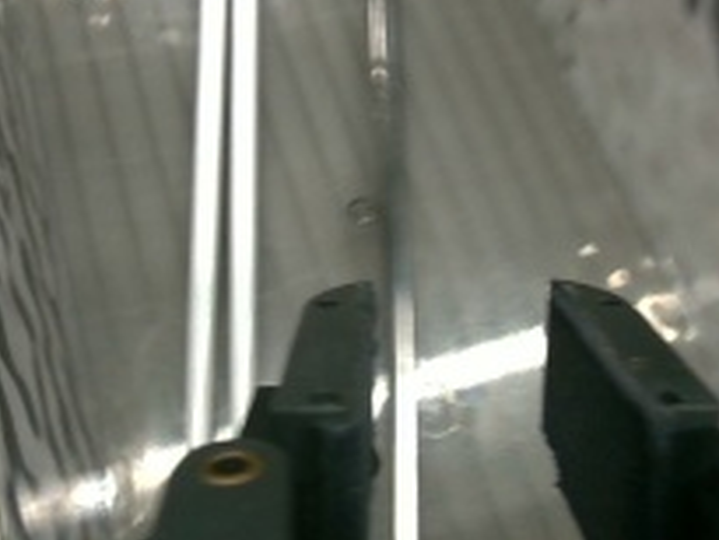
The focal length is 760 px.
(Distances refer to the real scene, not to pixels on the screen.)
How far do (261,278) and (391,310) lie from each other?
33 millimetres

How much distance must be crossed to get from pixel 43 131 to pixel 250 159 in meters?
0.055

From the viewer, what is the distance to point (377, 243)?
0.640 feet

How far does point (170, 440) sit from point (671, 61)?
145 mm

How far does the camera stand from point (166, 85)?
212 millimetres

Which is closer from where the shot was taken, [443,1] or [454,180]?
[454,180]

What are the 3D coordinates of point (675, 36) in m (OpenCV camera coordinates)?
(0.074, -0.054, 0.174)

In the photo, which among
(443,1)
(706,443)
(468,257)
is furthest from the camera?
(443,1)

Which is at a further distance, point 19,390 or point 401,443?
point 401,443

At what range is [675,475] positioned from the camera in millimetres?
71

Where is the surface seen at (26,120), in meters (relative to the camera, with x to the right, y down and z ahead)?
(-0.085, -0.038, 0.200)

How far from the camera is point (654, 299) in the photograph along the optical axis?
0.194m

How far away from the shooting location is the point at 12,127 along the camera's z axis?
17.8 cm

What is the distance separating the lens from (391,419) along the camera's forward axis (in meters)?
0.176

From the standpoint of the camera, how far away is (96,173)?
199 mm

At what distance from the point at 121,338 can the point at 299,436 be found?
0.381 ft

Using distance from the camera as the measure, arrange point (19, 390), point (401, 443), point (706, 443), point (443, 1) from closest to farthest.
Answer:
point (706, 443) → point (19, 390) → point (401, 443) → point (443, 1)

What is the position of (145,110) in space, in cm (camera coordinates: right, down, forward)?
(-5.7, -4.3, 20.8)

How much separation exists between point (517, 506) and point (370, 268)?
0.067 metres

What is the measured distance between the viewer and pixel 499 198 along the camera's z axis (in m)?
0.204

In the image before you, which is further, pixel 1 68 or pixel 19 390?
pixel 1 68

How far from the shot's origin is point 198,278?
18.2cm

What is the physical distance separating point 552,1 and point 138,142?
0.124 metres
